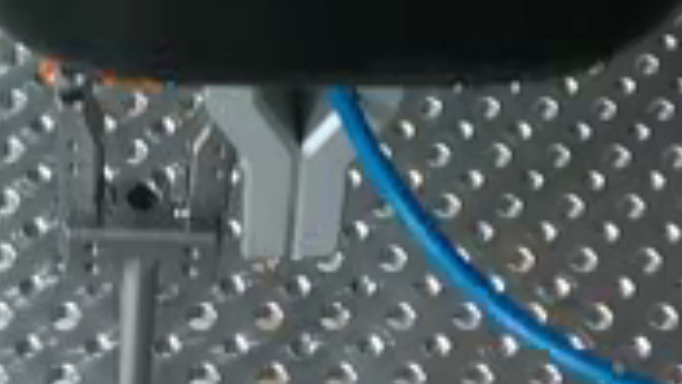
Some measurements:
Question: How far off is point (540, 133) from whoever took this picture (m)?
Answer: 0.404m

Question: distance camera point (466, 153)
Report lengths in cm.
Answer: 39.5cm

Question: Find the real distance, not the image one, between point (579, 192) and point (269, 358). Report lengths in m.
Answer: 0.120m

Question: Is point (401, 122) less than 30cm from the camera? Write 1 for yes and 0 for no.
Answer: 0

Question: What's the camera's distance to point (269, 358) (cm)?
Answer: 34.3cm

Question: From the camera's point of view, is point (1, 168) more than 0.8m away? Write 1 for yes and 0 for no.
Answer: 0

